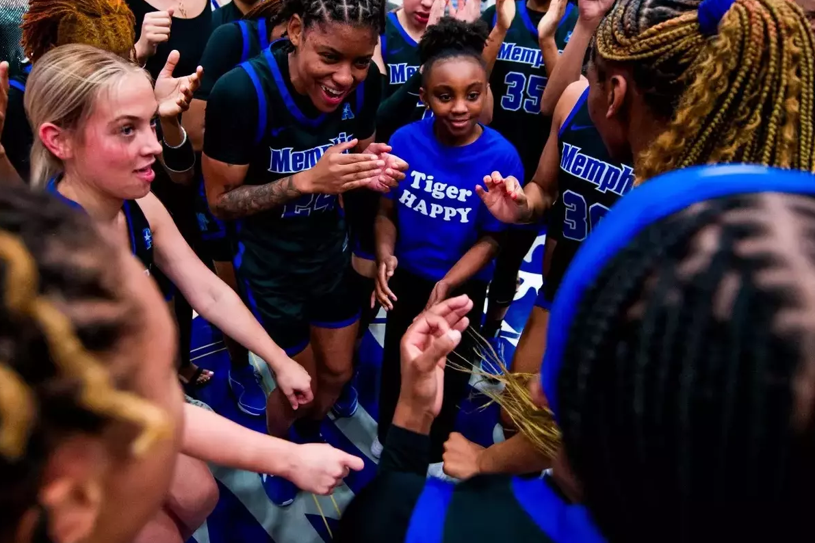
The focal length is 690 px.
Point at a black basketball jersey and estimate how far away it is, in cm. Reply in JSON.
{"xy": [468, 528], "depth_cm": 37.3}
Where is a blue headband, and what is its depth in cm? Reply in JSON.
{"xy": [659, 208], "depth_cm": 33.9}
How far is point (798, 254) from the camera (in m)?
0.302
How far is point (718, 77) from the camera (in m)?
0.492
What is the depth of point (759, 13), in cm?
48.8
